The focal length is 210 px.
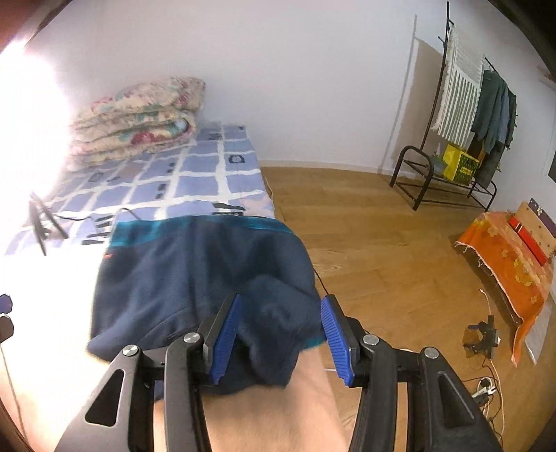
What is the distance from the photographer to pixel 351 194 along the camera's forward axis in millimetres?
1316

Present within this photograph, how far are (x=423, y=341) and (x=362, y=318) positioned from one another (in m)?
0.280

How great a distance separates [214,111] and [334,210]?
0.975 meters

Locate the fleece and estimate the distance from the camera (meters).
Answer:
(278, 313), 0.230 meters

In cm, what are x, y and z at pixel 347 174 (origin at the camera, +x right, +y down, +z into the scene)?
(55.3, -50.4, 156.6)

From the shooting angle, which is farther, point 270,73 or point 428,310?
point 270,73

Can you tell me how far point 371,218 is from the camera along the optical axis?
1143mm

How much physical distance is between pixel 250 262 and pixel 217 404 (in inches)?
7.16

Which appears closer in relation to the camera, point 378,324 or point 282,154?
point 378,324

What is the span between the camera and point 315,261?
33.33 inches

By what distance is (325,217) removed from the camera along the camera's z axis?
42.35 inches

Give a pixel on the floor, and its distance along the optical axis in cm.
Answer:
(382, 250), 94.4 cm

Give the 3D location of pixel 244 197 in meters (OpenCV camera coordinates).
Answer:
(-0.089, -0.111, 0.569)

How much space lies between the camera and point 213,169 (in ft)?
2.233

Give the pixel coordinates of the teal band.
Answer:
(140, 231)

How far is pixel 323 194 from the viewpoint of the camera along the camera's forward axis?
1.257 metres

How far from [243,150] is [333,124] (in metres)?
0.958

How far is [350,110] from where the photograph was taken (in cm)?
137.0

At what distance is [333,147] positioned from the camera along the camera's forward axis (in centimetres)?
156.7

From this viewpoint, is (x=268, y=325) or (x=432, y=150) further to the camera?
(x=432, y=150)
